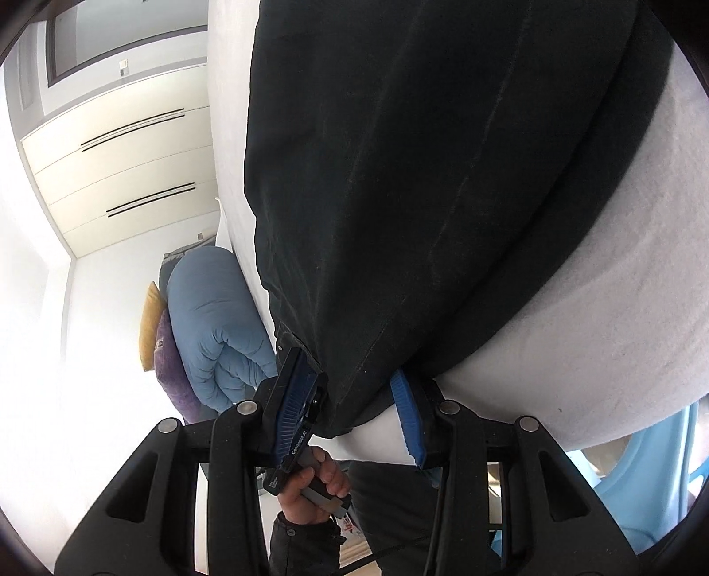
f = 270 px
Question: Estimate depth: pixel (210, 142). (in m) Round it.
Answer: I'd say 2.44 m.

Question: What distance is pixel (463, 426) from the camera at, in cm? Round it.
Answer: It's about 7 cm away.

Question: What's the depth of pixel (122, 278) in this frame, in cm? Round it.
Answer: Roughly 235 cm.

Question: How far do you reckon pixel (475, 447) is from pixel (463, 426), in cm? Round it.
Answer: ~1 cm

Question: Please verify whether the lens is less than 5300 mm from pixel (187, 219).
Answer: Yes.

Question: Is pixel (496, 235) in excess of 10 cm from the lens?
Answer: No.

